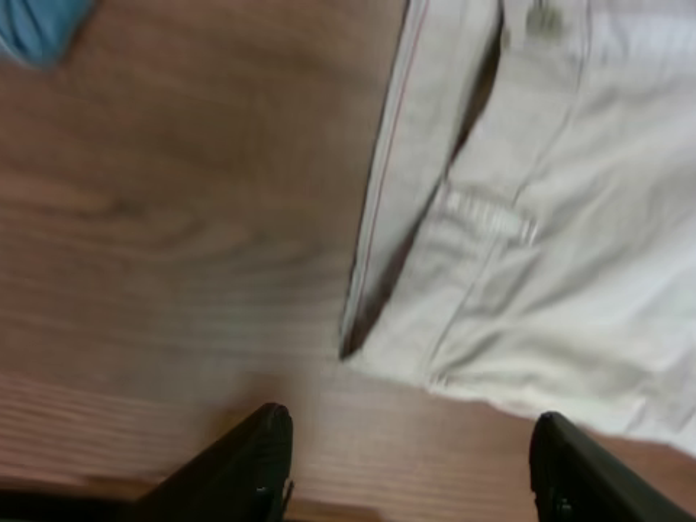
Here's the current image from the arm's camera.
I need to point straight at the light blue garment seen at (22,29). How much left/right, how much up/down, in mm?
Roughly 150 millimeters left and 74 millimeters up.
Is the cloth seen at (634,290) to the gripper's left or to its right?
It's right for the cloth seen at (634,290).
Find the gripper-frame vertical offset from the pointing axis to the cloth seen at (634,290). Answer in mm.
Shift 55 millimeters down.
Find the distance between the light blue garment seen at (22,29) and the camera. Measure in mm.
Around 179 millimeters.
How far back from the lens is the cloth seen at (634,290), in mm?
Depth: 257 millimeters.
